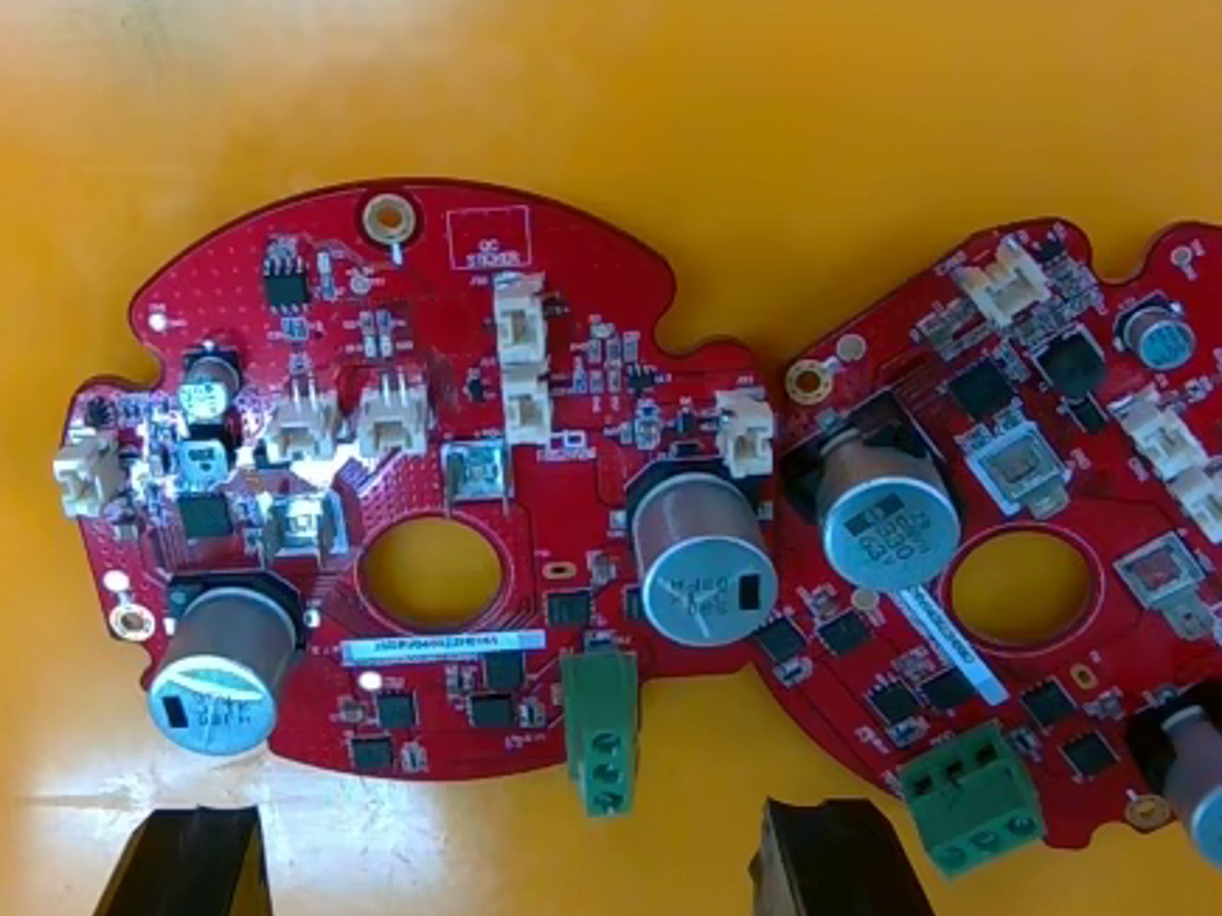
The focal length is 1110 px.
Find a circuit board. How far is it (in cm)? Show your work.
Position in the image: (301, 386)
Edge pixels: (63, 485), (768, 473)
Size in the image = √((768 − 63)² + (485 − 473)²) = 705 px
Real size ≈ 8.7 cm
Depth = focal length × real size / size in the image = 1110 × 8.7 / 705 = 13.7 cm
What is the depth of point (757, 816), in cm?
16.5
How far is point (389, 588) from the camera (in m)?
0.151
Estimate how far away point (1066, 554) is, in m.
0.149
